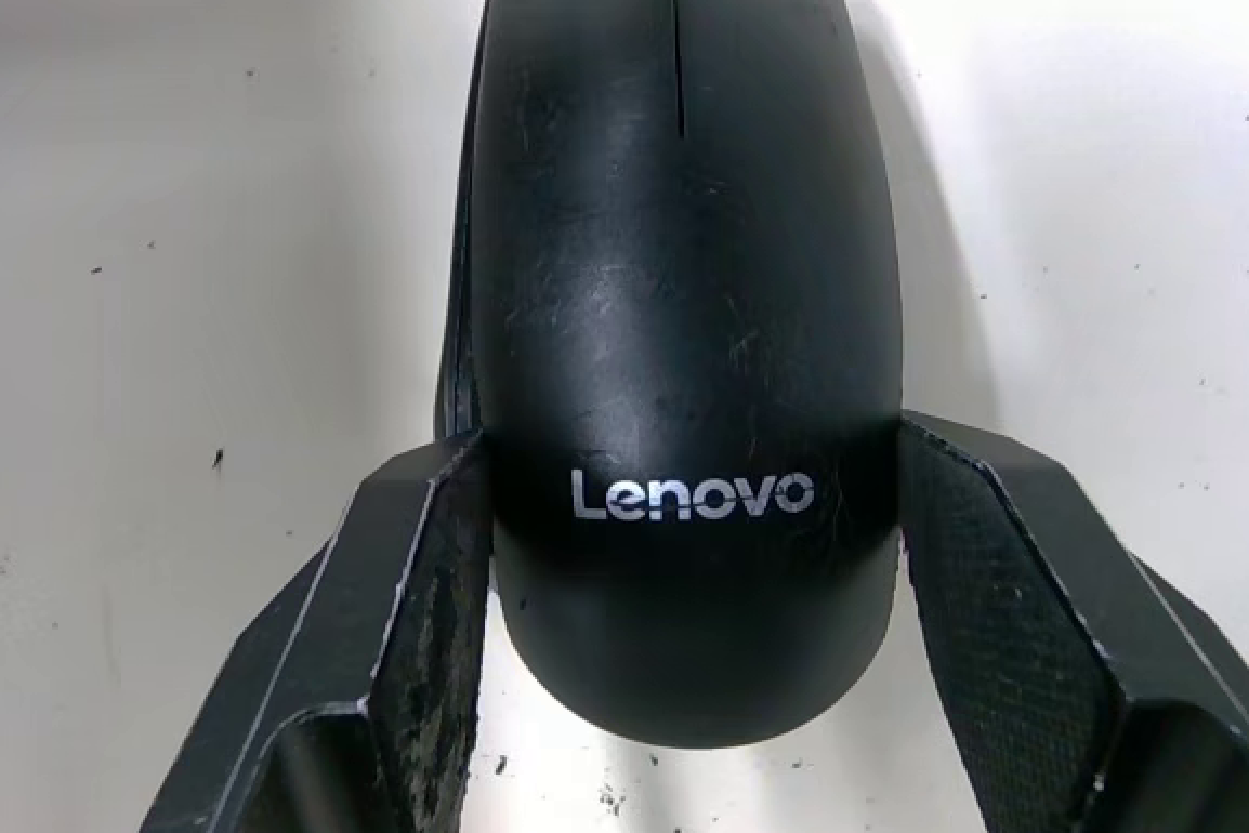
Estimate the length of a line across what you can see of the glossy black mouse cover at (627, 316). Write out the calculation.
Actual size ≈ 5.1 cm
Endpoints: (470, 320), (898, 310)
Apparent size = √((898 - 470)² + (320 - 310)²) = 428 px
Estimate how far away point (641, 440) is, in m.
0.087
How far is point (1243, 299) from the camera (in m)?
0.135
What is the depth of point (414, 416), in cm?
12.5
